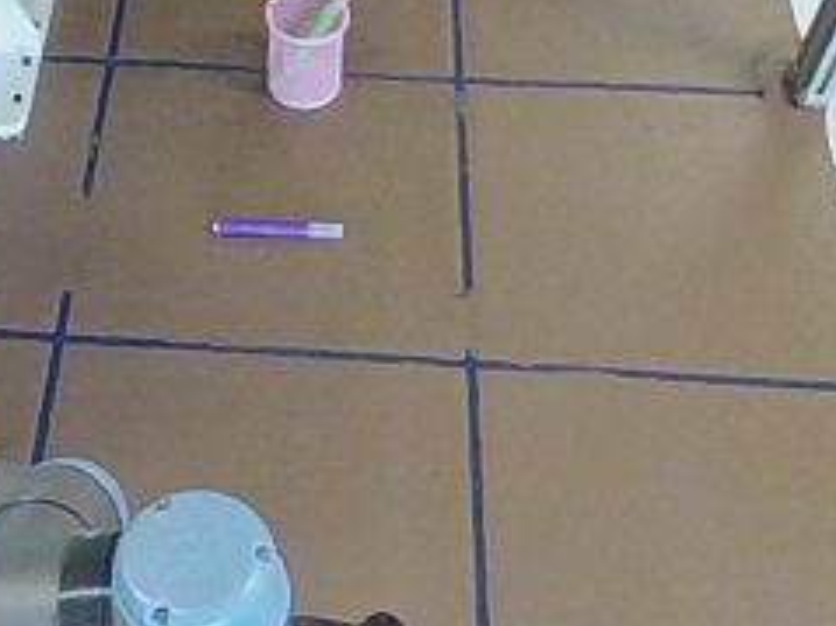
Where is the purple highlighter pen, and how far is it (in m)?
(288, 229), 1.329 m
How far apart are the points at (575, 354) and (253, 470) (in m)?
0.339
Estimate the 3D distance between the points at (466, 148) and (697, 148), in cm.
25.2
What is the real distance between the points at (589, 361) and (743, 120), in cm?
40.0
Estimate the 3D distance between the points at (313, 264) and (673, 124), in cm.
45.6
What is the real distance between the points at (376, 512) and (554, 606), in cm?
17.2
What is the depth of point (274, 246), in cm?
132.3
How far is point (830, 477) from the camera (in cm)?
116.9
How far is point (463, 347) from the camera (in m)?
1.255
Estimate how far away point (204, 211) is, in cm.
135.1
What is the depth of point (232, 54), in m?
1.491
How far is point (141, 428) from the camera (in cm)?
119.4
